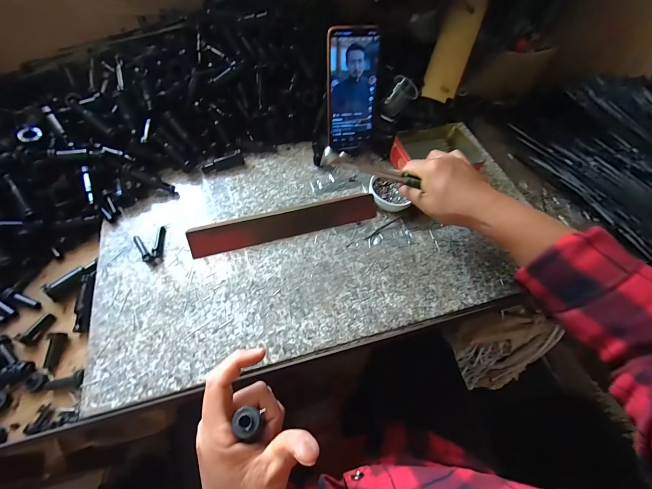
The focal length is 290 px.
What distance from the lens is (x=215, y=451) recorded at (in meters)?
0.19

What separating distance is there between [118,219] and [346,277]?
1.073 ft

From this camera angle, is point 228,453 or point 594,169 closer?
point 228,453

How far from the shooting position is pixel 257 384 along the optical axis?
23.5 centimetres

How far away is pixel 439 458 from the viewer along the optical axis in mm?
413

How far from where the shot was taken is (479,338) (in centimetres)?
84.6

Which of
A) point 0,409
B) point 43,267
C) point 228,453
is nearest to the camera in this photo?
point 228,453

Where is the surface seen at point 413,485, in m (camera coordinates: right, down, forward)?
(0.078, 0.215, 0.262)

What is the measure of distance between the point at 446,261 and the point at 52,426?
487mm

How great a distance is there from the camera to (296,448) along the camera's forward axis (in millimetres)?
174

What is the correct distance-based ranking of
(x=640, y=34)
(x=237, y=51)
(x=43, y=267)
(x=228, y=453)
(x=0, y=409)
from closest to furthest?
(x=228, y=453), (x=0, y=409), (x=43, y=267), (x=237, y=51), (x=640, y=34)

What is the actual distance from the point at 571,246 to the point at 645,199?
0.36 metres

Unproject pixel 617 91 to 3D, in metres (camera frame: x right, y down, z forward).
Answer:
(0.554, -0.291, 0.558)

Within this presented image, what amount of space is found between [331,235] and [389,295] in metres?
0.12

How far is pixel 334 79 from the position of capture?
0.43m

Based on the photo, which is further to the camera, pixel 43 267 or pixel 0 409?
pixel 43 267

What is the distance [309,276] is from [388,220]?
0.15 meters

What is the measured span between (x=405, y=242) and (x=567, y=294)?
7.50 inches

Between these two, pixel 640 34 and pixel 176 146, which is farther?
pixel 640 34

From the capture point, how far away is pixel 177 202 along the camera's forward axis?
0.44m

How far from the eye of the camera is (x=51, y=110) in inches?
16.45

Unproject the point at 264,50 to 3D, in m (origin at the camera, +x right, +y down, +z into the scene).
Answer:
(-0.103, -0.326, 0.494)

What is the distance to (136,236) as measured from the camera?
0.40 metres
